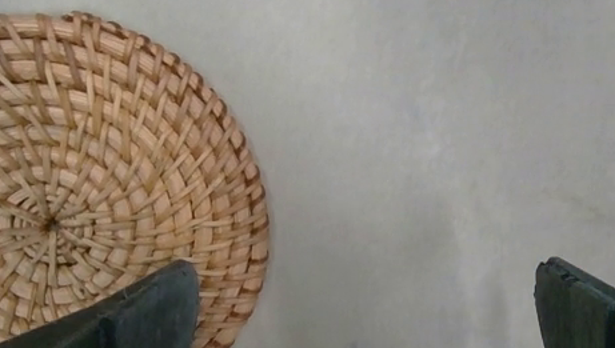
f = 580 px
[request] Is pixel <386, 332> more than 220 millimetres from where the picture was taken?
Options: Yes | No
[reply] No
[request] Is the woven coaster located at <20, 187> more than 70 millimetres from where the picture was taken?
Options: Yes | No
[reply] Yes
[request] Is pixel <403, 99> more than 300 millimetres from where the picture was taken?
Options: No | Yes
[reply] No
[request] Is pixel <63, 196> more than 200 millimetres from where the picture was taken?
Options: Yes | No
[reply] No
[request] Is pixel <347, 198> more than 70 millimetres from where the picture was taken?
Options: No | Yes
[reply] Yes
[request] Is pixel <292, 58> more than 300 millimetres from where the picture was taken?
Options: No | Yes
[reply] No
